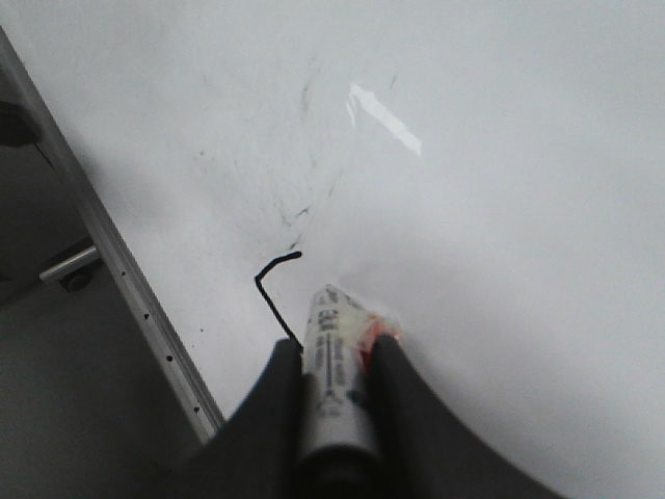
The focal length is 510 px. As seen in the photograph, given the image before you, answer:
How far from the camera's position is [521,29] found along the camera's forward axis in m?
0.170

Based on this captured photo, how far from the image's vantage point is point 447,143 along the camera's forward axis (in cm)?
18.5

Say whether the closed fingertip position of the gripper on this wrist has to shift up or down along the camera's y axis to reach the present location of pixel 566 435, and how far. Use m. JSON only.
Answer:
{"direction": "down", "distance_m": 0.030}

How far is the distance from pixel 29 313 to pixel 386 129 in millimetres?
1253

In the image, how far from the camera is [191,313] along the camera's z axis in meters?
0.268

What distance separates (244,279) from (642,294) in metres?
0.164

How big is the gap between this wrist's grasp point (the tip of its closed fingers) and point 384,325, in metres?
0.083

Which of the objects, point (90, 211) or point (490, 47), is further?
point (90, 211)

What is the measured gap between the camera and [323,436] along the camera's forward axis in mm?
73

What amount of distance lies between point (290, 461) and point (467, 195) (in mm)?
126

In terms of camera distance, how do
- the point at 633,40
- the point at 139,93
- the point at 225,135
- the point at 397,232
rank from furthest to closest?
the point at 139,93 > the point at 225,135 > the point at 397,232 > the point at 633,40

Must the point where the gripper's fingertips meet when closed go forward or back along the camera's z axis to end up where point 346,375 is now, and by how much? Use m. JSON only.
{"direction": "back", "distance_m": 0.032}

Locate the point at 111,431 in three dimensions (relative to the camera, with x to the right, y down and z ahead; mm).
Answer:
(-461, 396, 1054)

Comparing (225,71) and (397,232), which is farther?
(225,71)

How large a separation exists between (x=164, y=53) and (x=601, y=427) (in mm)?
271

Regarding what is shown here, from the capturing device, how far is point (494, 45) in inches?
6.89

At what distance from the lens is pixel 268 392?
0.289 ft

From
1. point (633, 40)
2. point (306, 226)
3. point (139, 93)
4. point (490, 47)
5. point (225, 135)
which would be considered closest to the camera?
point (633, 40)

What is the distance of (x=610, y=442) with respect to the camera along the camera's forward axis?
0.154m

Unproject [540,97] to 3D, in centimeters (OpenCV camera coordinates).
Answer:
(6.6, -4.6, 16.6)

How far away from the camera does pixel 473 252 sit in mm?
179

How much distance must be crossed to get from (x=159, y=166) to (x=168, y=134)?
19mm

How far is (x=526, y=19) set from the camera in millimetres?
169

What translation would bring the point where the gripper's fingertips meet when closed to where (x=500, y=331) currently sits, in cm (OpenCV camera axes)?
(5.5, 0.0, 5.6)

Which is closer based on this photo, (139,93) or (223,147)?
(223,147)

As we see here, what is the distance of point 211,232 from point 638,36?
19.6cm

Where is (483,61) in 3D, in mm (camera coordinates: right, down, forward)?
(51, -61, 177)
